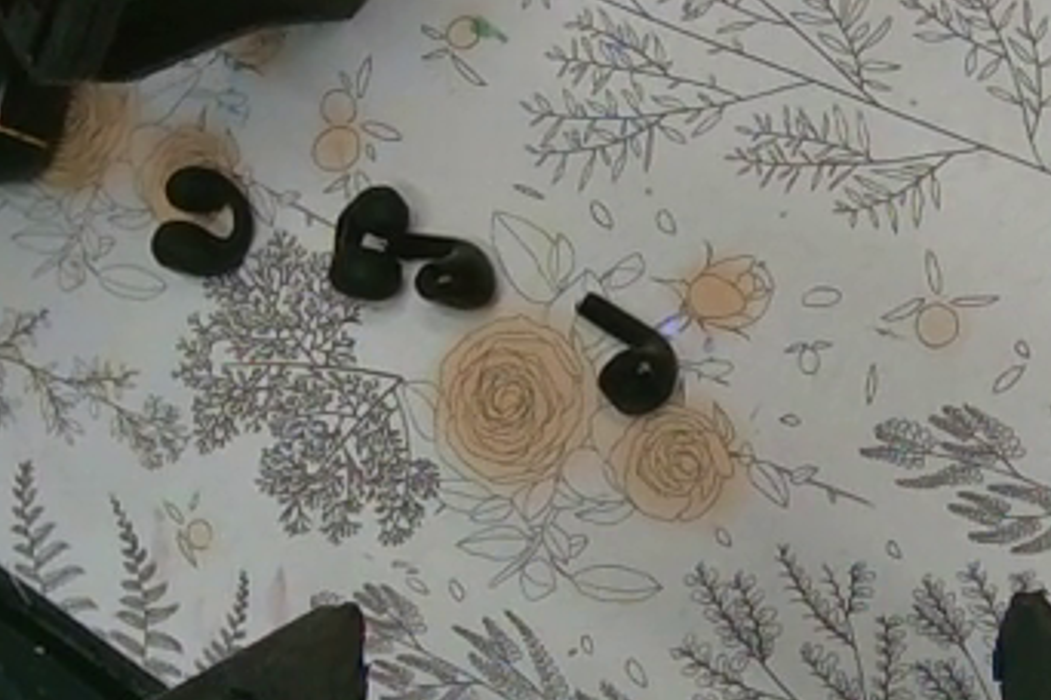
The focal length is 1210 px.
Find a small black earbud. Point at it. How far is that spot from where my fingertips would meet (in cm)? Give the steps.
Where the fingertips would meet: at (681, 632), depth: about 14.9 cm
Small black earbud: at (640, 379), depth: about 26.5 cm
Ahead = object depth - fingertip depth = 26.5 - 14.9 = 11.6 cm
Right of the fingertips: about -1.0 cm
Down from the fingertips: about -4.1 cm
Straight-line distance = sqrt(ahead^2 + right^2 + down^2) = sqrt(11.6^2 + (-1.0)^2 + (-4.1)^2) = 12.3 cm
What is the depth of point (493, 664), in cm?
28.3
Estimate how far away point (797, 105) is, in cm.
26.6
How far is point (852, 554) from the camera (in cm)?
26.2
